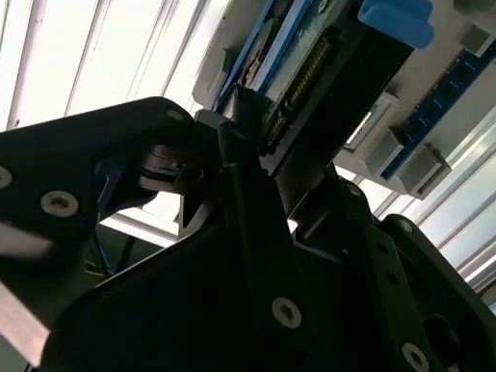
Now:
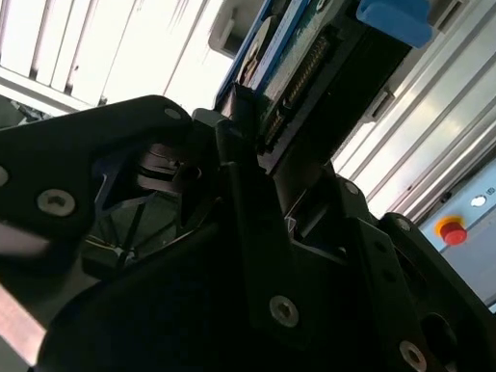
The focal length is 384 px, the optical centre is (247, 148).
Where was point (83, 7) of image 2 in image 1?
[17, 43]
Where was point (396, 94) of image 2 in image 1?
[449, 158]
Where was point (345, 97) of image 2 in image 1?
on the gripper
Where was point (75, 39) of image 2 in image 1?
[11, 87]
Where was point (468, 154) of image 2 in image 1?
out of view
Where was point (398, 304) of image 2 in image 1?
on the gripper
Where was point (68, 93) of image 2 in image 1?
hidden
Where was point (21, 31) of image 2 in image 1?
out of view
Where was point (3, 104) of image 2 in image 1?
out of view
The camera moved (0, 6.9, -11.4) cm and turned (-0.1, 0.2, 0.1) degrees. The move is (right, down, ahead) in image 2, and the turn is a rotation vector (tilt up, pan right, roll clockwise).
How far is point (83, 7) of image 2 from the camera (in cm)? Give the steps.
In image 1: (17, 43)
Lens distortion: small
Without the rotation = (17, 43) rotated by (0.1, -0.2, -0.1) degrees = (15, 42)
Parallax in x = 15 - 83 = -68 px
Pixels from centre = 15 - 247 = -232 px
Depth = (focal length · move right - pixels from centre · move ahead) / parallax = (384 · 0 - (-232) · (-11.4)) / (-68) = (0 - 2644.8) / (-68) = -2644.8 / (-68) = 38.9 cm
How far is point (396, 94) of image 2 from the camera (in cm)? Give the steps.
In image 1: (449, 158)
Lens distortion: small
Without the rotation = (449, 158) rotated by (0.1, -0.2, -0.1) degrees = (447, 157)
Parallax in y = 157 - 94 = 63 px
Pixels from centre = 157 - 148 = 9 px
Depth = (focal length · move down - pixels from centre · move ahead) / parallax = (384 · 6.9 - 9 · (-11.4)) / 63 = (2649.6 - (-102.6)) / 63 = 2752.2 / 63 = 43.7 cm
